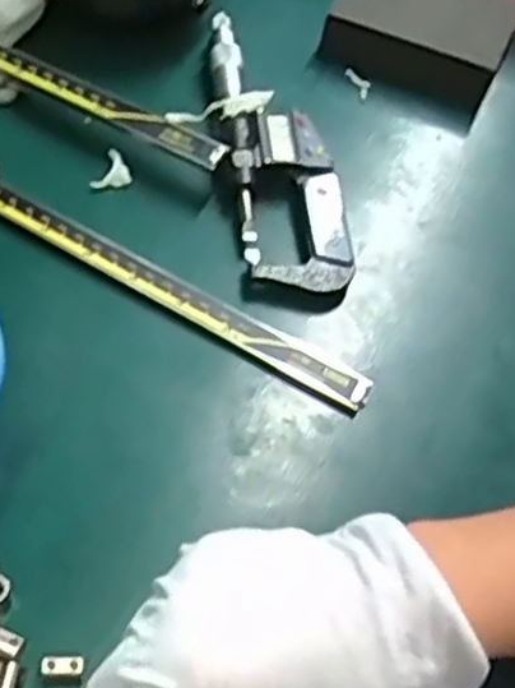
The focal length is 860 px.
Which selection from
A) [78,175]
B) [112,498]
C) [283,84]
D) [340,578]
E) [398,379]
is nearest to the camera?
[340,578]

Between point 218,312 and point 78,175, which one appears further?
point 78,175

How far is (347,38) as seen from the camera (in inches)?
19.60

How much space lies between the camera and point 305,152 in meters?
0.437

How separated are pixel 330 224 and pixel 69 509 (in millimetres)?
183

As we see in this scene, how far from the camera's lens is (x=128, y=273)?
39.5 centimetres

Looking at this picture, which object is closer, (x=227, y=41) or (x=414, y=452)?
(x=414, y=452)

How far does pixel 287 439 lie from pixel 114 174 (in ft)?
0.537

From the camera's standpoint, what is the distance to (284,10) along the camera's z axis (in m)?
0.525

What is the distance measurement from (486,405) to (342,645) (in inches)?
6.53

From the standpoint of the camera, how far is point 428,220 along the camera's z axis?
0.445 m

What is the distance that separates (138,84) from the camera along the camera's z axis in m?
0.511

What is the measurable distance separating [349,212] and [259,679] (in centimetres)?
25.0

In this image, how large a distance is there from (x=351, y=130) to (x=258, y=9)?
0.369ft

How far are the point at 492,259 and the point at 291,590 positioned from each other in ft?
0.735

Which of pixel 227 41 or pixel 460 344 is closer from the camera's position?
pixel 460 344

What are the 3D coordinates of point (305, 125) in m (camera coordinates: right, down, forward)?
(0.023, -0.110, 0.443)

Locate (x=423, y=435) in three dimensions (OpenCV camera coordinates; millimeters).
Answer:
(70, 40, 375)

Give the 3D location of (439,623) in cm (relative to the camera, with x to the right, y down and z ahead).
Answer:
(5.4, 8.3, 25.9)

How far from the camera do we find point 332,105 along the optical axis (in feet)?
1.617

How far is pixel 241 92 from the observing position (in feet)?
1.478

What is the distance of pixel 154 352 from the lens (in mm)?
375

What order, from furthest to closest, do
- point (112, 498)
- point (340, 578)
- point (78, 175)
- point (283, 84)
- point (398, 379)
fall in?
point (283, 84)
point (78, 175)
point (398, 379)
point (112, 498)
point (340, 578)
